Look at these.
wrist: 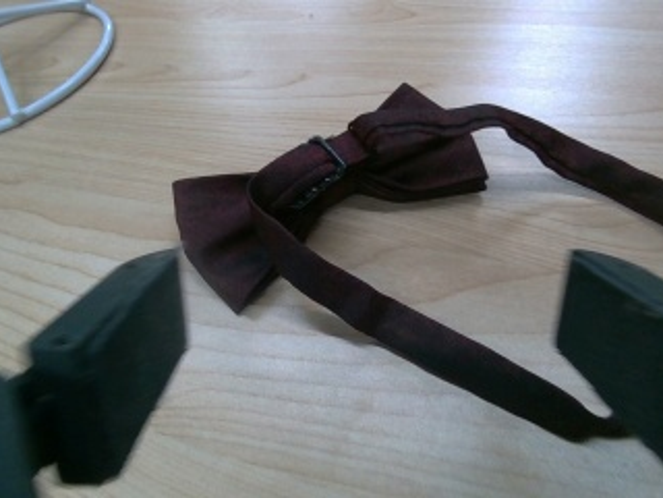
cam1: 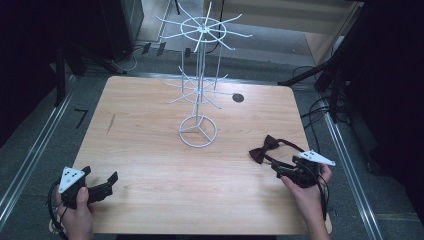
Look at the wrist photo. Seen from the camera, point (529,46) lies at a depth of 22.4 cm.
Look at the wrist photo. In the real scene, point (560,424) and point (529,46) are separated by 18.3 cm, point to point.
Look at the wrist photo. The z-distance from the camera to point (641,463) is 12.2 cm.
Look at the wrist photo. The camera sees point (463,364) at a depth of 14.1 cm.
